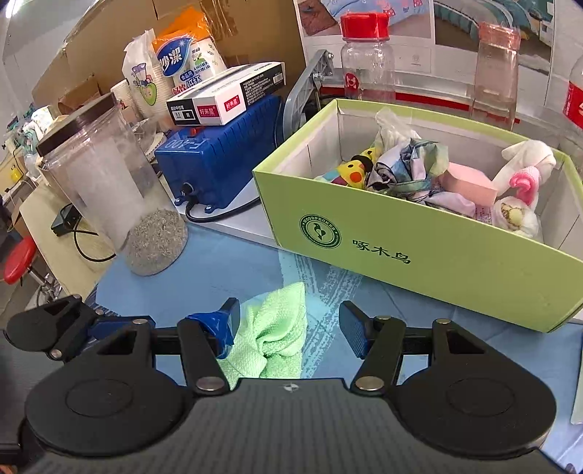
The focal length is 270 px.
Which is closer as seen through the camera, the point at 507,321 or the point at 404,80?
the point at 507,321

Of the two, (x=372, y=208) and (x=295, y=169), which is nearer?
(x=372, y=208)

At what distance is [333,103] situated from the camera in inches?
10.80

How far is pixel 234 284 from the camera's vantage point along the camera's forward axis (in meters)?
0.262

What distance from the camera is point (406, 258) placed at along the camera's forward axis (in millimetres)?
180

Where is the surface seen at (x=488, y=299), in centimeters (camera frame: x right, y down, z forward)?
(14.5, 4.6, 16.0)

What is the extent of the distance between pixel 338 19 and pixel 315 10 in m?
0.038

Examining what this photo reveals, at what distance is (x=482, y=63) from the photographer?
195mm

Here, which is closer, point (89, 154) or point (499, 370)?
point (499, 370)

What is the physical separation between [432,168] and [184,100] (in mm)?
291

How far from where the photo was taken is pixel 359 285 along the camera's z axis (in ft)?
0.765

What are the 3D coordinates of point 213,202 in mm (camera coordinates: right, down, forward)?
(-94, -43, 318)

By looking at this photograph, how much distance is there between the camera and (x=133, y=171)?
22.2cm

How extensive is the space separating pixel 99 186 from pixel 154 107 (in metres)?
0.400

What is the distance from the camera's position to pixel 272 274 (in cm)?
26.1

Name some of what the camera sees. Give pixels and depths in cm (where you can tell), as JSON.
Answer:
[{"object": "green box", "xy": [419, 255], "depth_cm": 17.1}, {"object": "white plush toy", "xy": [528, 160]}, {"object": "pink sponge", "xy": [468, 182], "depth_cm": 18.3}, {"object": "crumpled patterned fabric", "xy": [408, 164], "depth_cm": 18.6}]

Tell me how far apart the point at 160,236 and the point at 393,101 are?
0.315 meters

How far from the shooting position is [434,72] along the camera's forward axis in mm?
306
